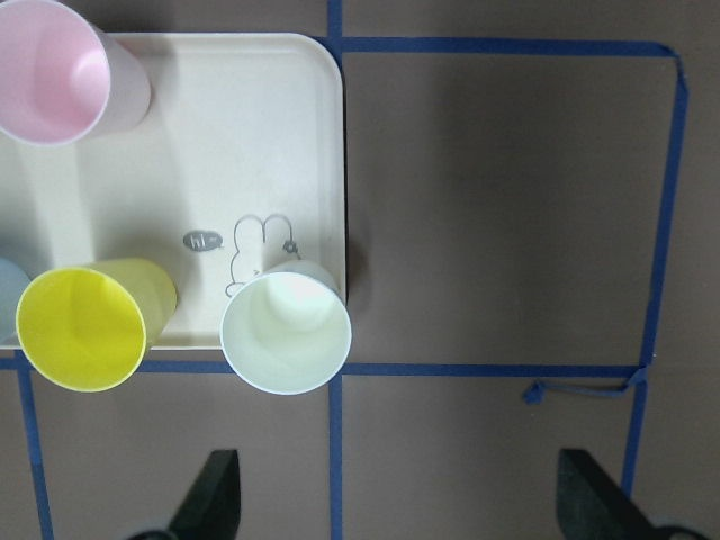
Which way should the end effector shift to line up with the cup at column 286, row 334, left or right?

left

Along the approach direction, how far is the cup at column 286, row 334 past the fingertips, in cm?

22.8

